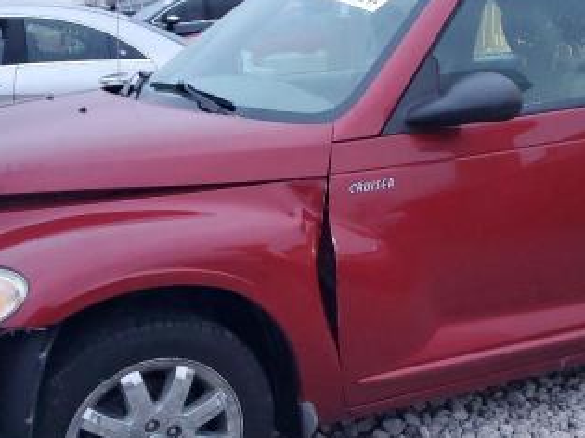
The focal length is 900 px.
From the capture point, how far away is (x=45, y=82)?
713cm

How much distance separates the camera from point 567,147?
10.2ft

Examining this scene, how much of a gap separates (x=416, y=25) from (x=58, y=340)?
5.01 feet

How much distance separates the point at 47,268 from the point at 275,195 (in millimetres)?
707

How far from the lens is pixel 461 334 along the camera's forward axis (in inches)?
121

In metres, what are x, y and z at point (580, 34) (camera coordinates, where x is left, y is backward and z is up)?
(-1.07, -3.31, 0.68)

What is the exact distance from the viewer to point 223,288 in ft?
8.72

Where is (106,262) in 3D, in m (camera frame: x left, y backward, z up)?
(0.51, -2.51, -0.12)

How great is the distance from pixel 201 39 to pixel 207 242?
1490 millimetres

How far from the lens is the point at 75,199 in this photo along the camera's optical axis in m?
2.64

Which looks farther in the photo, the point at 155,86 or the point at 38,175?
the point at 155,86

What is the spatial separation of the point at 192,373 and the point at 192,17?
12.5 m

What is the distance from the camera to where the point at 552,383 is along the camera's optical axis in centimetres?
383

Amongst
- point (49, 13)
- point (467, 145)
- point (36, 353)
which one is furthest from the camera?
point (49, 13)

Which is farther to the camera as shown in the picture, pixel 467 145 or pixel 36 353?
pixel 467 145

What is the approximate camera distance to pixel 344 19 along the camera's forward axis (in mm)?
3321

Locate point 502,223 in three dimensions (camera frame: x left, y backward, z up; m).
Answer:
(-0.72, -3.04, -0.02)

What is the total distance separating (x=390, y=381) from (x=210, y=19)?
12.4 m

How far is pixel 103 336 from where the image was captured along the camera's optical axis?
256cm

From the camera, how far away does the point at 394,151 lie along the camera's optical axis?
9.43ft

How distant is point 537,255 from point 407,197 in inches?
23.3

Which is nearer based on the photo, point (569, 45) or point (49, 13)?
point (569, 45)

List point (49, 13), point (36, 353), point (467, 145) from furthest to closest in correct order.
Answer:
1. point (49, 13)
2. point (467, 145)
3. point (36, 353)
